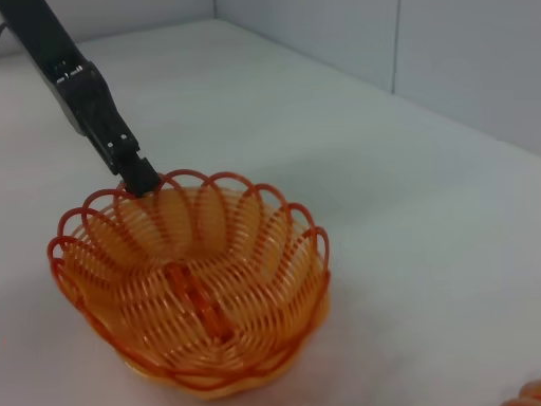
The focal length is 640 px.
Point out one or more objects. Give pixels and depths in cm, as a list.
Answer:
- basket (192, 285): 38.3 cm

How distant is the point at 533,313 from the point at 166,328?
207 mm

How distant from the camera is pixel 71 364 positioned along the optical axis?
13.86 inches

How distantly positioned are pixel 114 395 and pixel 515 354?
20.8cm

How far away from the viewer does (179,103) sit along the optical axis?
26.56 inches

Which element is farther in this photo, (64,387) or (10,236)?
(10,236)

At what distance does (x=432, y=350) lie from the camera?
0.344 m

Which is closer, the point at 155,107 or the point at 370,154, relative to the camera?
the point at 370,154

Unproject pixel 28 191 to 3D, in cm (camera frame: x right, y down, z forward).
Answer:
(-19.5, -0.9, 52.4)

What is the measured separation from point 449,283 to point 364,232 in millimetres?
76

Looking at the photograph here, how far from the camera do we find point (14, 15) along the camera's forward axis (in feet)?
1.192

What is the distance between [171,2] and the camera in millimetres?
922

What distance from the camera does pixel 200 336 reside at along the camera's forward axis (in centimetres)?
35.4

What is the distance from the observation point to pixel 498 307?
370 millimetres

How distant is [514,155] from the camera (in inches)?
20.93

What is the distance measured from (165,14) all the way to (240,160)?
0.459 meters

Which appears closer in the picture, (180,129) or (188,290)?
(188,290)

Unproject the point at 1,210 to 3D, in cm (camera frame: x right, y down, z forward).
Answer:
(-20.6, 0.6, 50.0)
